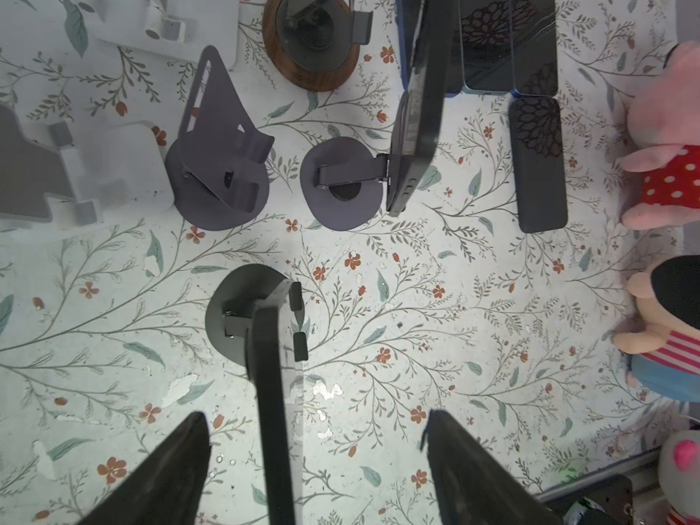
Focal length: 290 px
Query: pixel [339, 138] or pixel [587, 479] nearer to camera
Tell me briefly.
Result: Pixel [339, 138] is nearer.
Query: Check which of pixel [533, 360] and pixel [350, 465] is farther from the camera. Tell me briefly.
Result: Looks like pixel [533, 360].
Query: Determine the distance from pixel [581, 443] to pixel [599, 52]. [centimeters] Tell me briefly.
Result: My estimate is 48.2 cm.
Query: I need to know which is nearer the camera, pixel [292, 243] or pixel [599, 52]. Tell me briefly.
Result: The nearer one is pixel [292, 243].
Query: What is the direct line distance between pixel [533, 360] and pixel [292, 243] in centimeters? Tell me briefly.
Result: That's roughly 32.5 cm.
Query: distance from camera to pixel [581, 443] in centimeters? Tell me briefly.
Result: Approximately 41.3 cm.
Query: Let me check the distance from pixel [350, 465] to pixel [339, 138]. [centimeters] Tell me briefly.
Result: Best guess: 30.0 cm.
